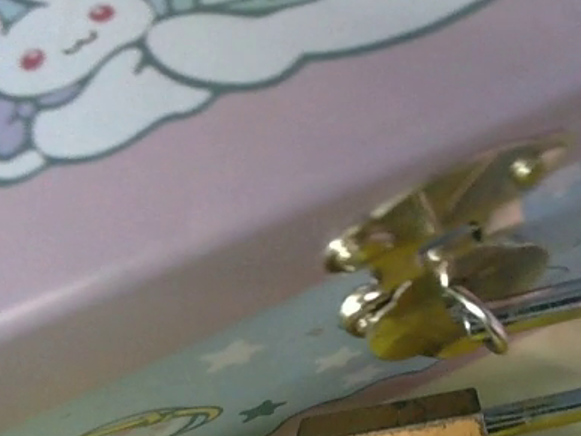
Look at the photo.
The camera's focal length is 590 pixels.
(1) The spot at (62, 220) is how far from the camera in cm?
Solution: Approximately 4.4 centimeters.
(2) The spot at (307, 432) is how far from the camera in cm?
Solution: Approximately 7.8 centimeters.
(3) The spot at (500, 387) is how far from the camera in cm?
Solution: Approximately 9.7 centimeters.
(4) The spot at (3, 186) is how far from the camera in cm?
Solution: Approximately 4.6 centimeters.
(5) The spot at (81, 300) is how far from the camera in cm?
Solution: Approximately 4.2 centimeters.
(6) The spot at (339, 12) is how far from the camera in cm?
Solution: Approximately 4.3 centimeters.
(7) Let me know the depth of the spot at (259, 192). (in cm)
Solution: Approximately 3.9 centimeters.
